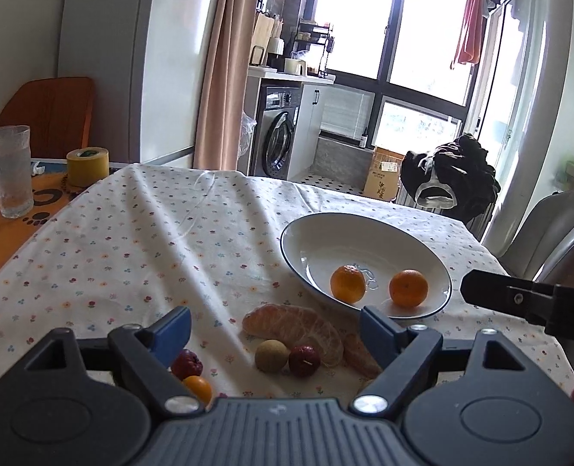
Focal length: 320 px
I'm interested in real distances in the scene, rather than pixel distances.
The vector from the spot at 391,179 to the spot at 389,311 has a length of 2.296 metres.
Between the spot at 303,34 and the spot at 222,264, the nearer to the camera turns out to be the spot at 222,264.
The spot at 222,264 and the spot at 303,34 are 2.831 metres apart.
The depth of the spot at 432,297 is 0.335 metres.
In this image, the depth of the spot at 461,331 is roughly 0.324 metres.
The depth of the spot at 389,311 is 0.330 metres.
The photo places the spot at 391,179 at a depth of 2.449 metres.
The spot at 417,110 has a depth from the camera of 2.562 metres.
